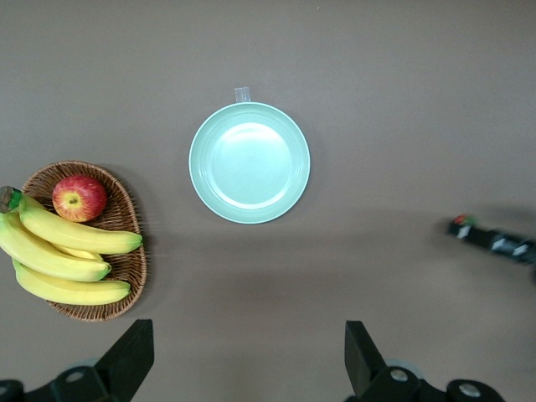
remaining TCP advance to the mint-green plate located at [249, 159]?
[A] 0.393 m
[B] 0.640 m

[A] 0.393 m

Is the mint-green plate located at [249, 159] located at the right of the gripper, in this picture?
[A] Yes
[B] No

[B] No

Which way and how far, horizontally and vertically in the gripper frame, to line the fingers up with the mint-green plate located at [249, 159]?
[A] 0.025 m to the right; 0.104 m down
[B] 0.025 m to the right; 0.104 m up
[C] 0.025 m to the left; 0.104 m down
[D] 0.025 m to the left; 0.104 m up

[D] 0.025 m to the left; 0.104 m up

